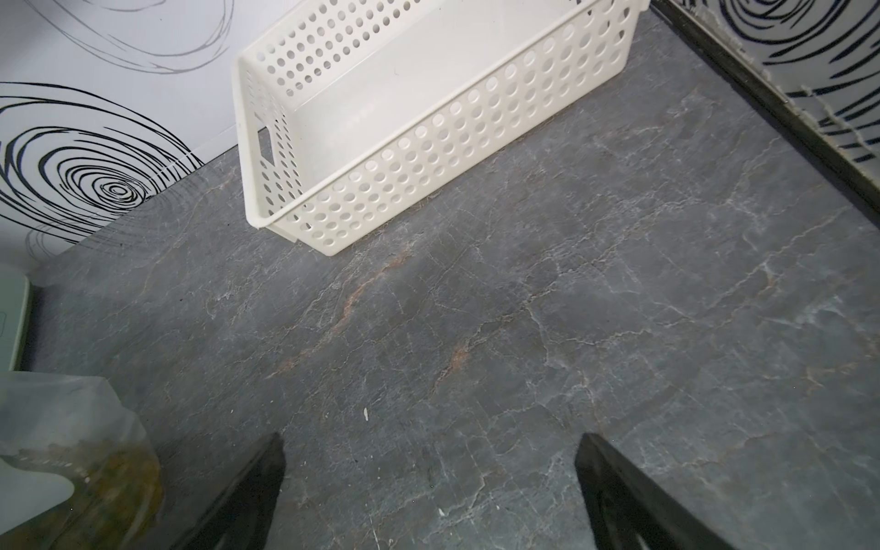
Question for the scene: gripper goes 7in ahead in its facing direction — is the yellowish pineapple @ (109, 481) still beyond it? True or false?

false

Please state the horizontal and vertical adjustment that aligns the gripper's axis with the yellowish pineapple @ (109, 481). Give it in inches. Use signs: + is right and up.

-10.3, -6.4

